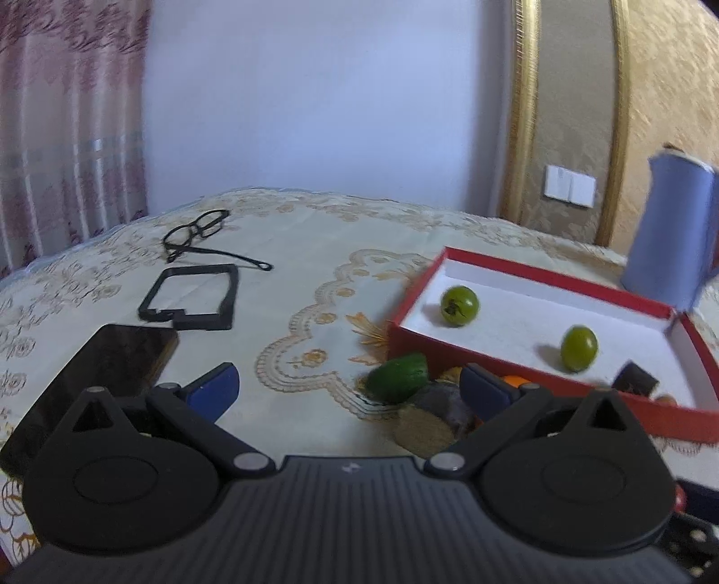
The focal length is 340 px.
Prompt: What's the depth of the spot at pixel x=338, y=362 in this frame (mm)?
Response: 229 millimetres

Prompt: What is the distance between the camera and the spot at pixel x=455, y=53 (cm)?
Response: 77.1 centimetres

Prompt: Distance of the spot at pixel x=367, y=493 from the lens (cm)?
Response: 4.9 centimetres

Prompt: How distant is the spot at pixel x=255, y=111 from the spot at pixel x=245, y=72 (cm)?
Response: 14.4 centimetres

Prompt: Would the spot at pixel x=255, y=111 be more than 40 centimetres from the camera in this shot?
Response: Yes

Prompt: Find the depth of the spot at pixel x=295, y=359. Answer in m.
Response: 0.231 metres

